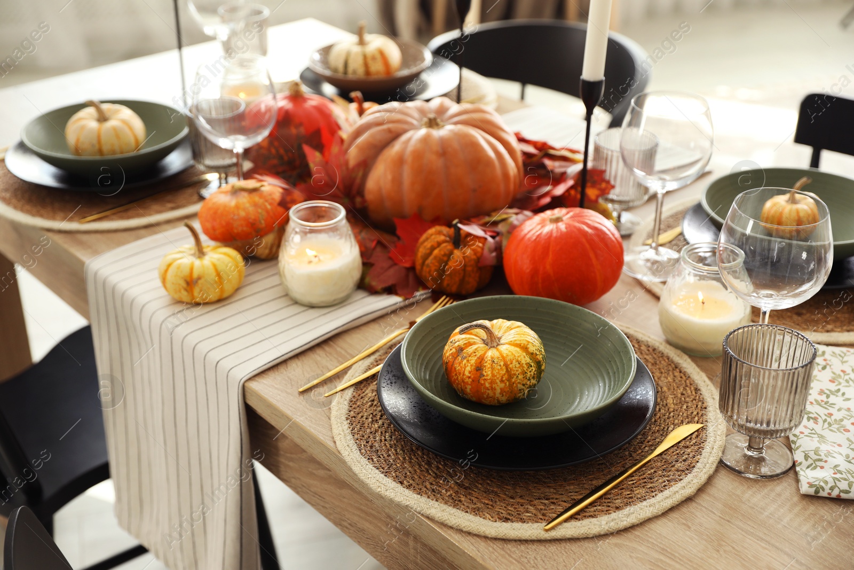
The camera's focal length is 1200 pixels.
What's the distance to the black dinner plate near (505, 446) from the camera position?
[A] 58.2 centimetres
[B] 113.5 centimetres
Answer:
[B]
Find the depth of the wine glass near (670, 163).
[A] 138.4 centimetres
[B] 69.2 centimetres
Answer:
[A]
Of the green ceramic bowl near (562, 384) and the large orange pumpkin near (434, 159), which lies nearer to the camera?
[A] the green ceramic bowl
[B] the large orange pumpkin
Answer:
[A]
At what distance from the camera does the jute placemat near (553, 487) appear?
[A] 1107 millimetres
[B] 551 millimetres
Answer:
[A]
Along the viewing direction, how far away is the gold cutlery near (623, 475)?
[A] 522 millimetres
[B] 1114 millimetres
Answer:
[B]
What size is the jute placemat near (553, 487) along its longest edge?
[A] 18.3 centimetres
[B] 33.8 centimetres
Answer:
[B]
